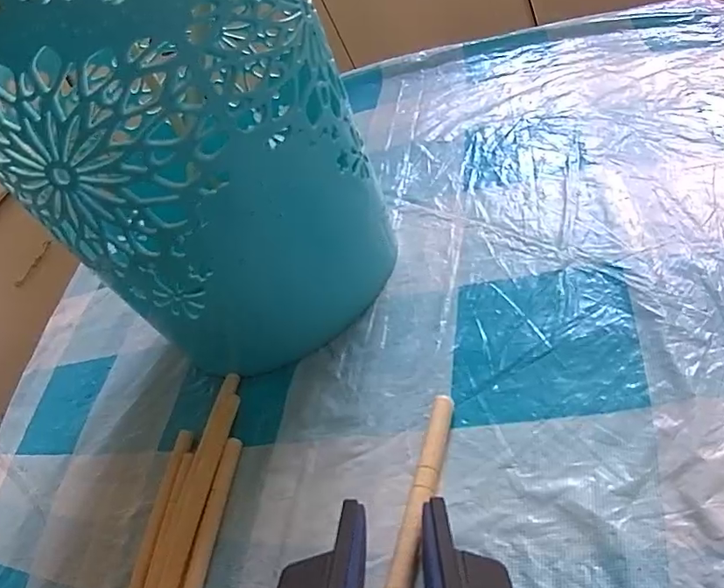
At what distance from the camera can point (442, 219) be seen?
213mm

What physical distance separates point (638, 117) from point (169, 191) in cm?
19.9

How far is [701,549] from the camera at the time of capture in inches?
3.53

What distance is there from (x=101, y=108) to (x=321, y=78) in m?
0.067

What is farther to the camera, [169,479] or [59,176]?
[169,479]

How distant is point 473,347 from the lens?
0.160m

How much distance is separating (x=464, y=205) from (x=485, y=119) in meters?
0.073

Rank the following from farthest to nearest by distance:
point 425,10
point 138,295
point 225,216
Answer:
point 425,10 → point 138,295 → point 225,216

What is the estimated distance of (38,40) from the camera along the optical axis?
99mm

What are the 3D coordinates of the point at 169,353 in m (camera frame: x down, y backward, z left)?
(0.024, -0.227, 0.085)

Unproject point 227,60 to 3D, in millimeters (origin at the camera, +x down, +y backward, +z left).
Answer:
(-60, -126, 34)

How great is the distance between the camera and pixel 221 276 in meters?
0.159

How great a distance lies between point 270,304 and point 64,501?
0.126m

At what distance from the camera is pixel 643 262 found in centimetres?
15.6

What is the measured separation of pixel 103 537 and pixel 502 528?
5.59 inches

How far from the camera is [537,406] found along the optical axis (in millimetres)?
136

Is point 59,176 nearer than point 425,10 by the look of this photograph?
Yes

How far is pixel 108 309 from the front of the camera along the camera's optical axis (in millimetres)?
282

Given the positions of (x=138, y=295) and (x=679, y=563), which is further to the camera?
(x=138, y=295)

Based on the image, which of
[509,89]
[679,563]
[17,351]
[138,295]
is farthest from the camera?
[17,351]

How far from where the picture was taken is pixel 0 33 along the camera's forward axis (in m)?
0.094

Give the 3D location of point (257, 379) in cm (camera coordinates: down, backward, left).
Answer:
(3.0, -19.0, 3.8)

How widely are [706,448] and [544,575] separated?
1.98 inches
